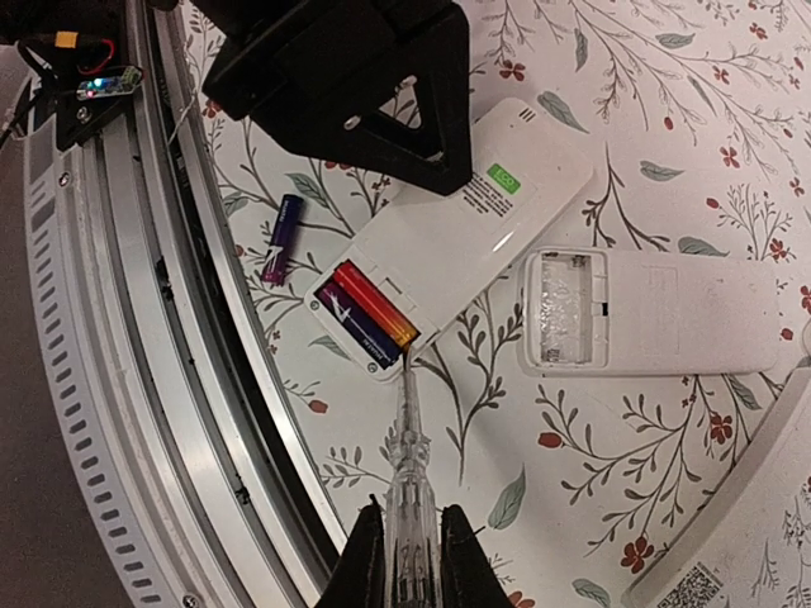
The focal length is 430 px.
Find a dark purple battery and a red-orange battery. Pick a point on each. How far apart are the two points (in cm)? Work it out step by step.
Dark purple battery: at (283, 240), depth ~ 19.4 cm
Red-orange battery: at (352, 281), depth ~ 18.1 cm
Difference in the image plane ~ 4.0 cm
Depth difference = 19.4 - 18.1 = 1.3 cm
Total distance = sqrt(difference in the image plane**2 + depth difference**2) = sqrt(4.0**2 + 1.3**2) = 4.2 cm
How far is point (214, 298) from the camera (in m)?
0.204
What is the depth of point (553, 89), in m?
0.201
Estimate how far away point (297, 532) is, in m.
0.182
